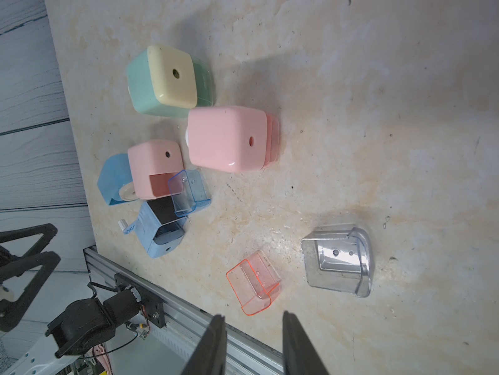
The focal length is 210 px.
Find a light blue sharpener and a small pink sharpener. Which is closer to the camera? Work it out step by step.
Light blue sharpener: pixel (115, 180), depth ≈ 35.8 cm
Small pink sharpener: pixel (154, 158), depth ≈ 29.4 cm
Depths: 29.4 < 35.8
Closer to the camera: small pink sharpener
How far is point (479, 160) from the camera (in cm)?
15.3
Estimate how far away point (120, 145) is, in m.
0.431
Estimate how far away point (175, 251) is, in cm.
39.9
